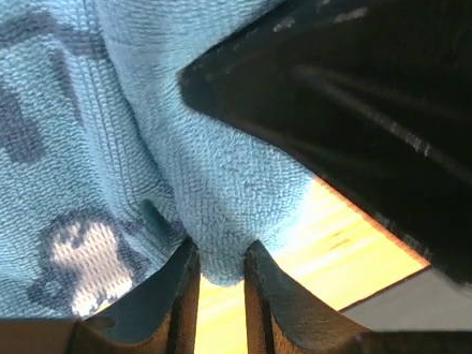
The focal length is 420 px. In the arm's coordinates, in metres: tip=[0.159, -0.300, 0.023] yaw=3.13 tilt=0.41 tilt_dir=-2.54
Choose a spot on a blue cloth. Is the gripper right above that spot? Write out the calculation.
Blue cloth: at (42, 151)
Spot straight below the gripper: (221, 247)
Gap right in the image ≈ -0.050 m
Gap up in the image ≈ 0.047 m
Image right, in the arm's axes = (cos(yaw), sin(yaw)) = (cos(3.13), sin(3.13)) = (-1.000, 0.012)
Image up, in the arm's axes = (-sin(yaw), cos(yaw)) = (-0.012, -1.000)
Move = gap right · image right + gap up · image up = -0.050 · (-1.000, 0.012) + 0.047 · (-0.012, -1.000) = (0.049, -0.048) m
New position = tip + move = (0.159, -0.300) + (0.049, -0.048) = (0.208, -0.348) m
Length of the move = √(0.049² + (-0.048)²) = 0.069 m
Lined up (within 0.02 m)? 0.069 ≥ 0.02, so no
